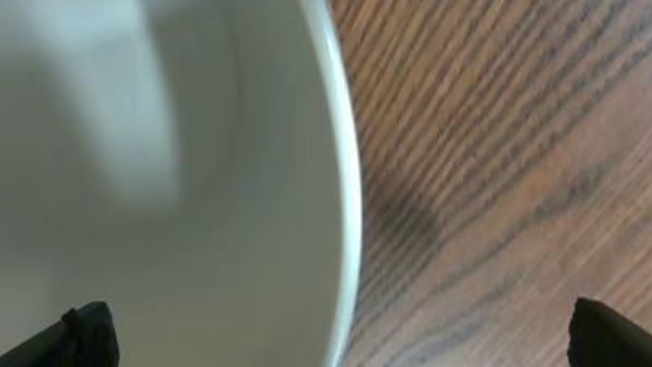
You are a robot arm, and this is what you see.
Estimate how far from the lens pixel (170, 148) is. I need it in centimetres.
Approximately 13.6 cm
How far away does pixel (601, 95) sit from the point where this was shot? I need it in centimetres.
Approximately 11.2 cm
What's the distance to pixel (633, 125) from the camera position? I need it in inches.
Approximately 4.5 in
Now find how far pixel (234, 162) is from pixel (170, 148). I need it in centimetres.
Approximately 1.8 cm
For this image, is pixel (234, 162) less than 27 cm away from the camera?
Yes
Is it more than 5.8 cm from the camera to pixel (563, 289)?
Yes
